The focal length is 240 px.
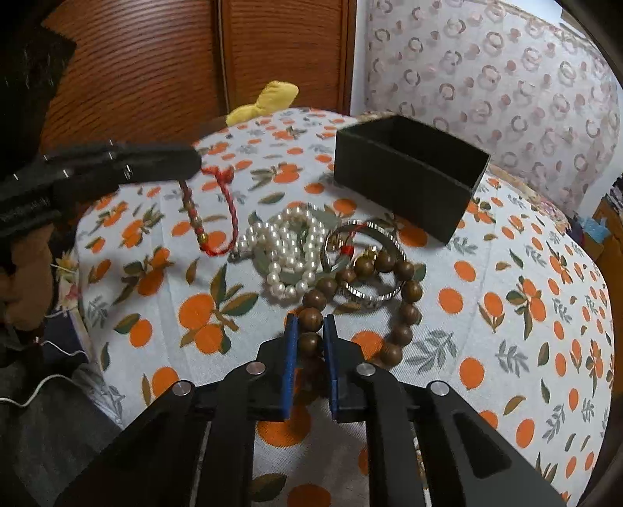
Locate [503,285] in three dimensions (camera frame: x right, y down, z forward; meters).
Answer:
(0.163, 0.018, 0.153)

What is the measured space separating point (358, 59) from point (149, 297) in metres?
2.376

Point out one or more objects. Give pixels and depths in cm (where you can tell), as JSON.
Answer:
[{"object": "pale green bangle", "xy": [295, 276]}, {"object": "bed cover", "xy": [506, 351], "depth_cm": 11.8}, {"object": "red braided cord bracelet", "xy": [222, 210]}, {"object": "wooden bead bracelet", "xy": [389, 300]}, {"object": "black box", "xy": [409, 183], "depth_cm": 17.3}]

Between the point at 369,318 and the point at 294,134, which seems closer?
the point at 369,318

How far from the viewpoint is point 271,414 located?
0.067 metres

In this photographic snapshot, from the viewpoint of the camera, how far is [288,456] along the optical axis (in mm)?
91

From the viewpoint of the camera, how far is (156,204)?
0.220 meters

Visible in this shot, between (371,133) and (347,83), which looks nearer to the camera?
(371,133)

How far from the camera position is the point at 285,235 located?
0.177 meters

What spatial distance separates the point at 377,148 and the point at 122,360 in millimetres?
248

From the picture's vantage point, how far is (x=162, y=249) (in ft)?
0.581

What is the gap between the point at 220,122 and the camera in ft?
1.587

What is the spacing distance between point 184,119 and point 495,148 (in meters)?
2.085

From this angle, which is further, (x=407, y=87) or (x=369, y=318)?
(x=407, y=87)

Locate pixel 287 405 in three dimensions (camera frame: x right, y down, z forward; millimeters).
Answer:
(-7, 47, 69)

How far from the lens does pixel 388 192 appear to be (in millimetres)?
194

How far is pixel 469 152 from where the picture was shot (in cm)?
20.7

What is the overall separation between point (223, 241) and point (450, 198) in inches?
7.04
